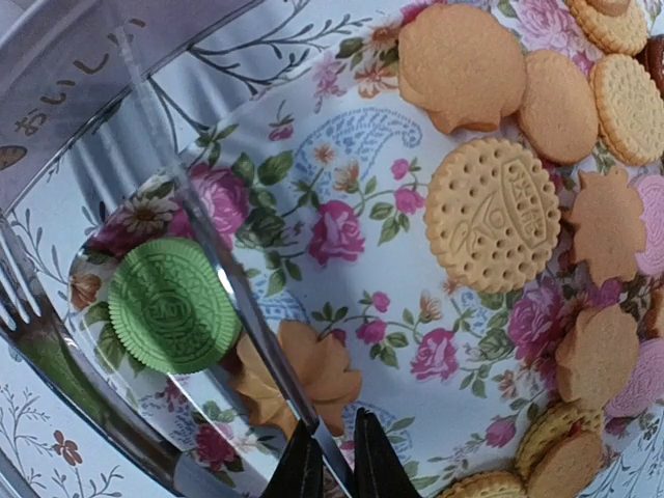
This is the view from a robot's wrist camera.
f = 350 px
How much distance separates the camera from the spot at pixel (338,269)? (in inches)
4.3

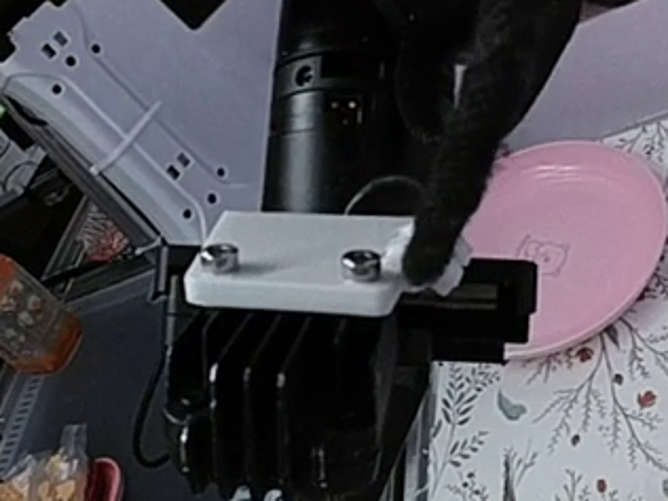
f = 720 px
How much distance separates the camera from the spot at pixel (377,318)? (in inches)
4.5

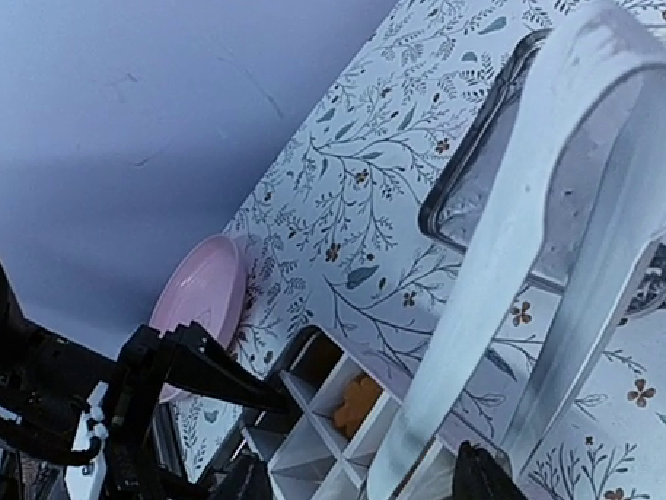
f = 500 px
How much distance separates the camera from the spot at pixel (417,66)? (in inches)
18.1

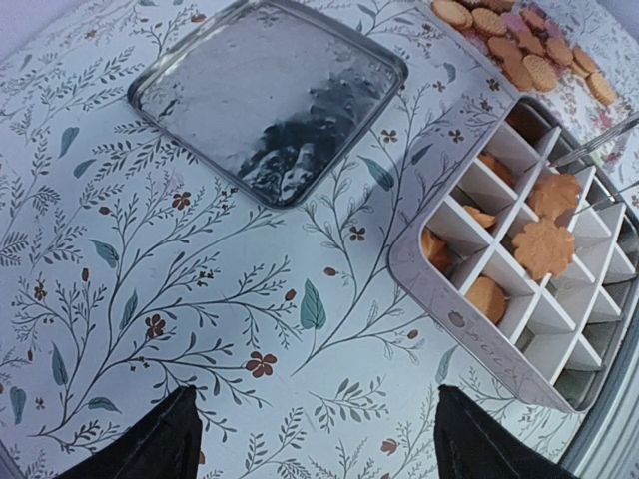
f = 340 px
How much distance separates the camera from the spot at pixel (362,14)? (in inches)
11.8

